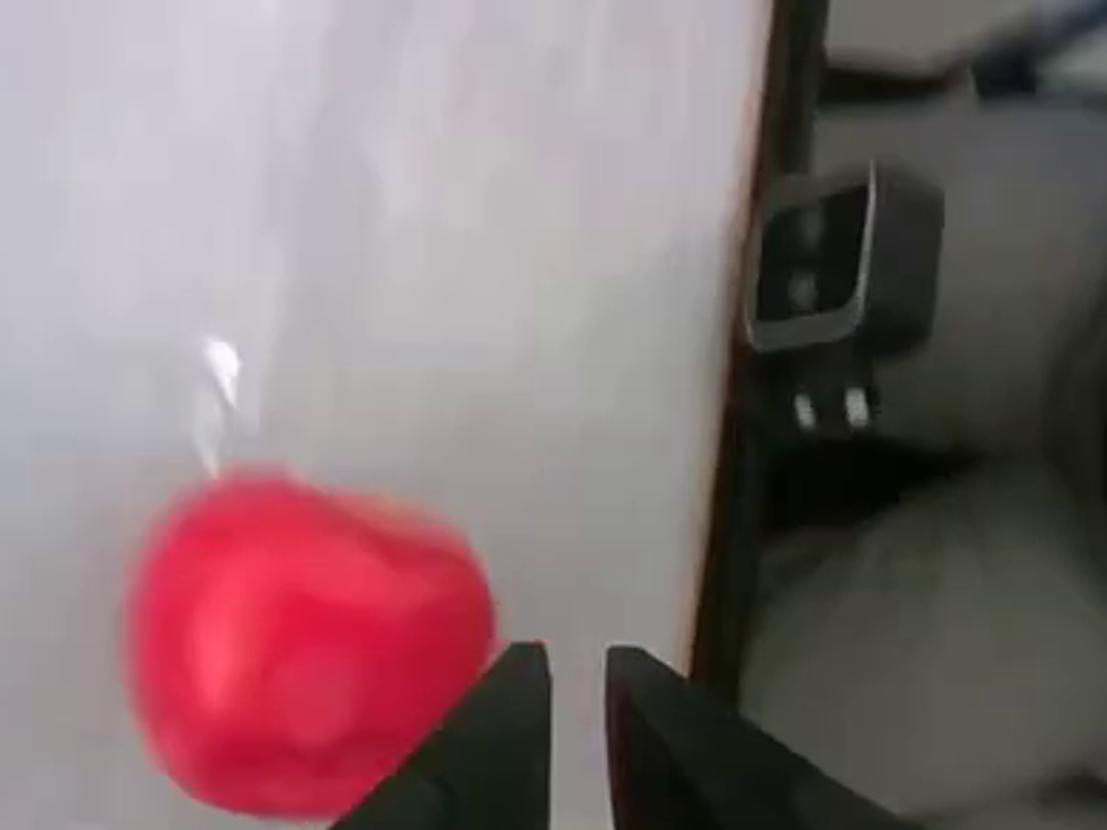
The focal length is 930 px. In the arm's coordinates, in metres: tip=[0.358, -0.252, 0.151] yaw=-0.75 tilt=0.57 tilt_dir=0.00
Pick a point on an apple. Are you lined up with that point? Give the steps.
Apple: pixel (312, 603)
Spot straight below the gripper: (393, 634)
Gap right in the picture ≈ -0.015 m
Gap up in the picture ≈ 0.006 m
Picture right, in the arm's axes = (cos(yaw), sin(yaw)) = (cos(-0.75), sin(-0.75)) = (0.732, -0.682)
Picture up, in the arm's axes = (-sin(yaw), cos(yaw)) = (0.682, 0.732)
Move = gap right × picture right + gap up × picture up = -0.015 × (0.732, -0.682) + 0.006 × (0.682, 0.732) = (-0.007, 0.015) m
Goal = tip + move = (0.358, -0.252) + (-0.007, 0.015) = (0.351, -0.237) m
Distance to move = √((-0.007)² + 0.015²) = 0.017 m
Lined up (within 0.02 m)? 0.017 < 0.02, so yes
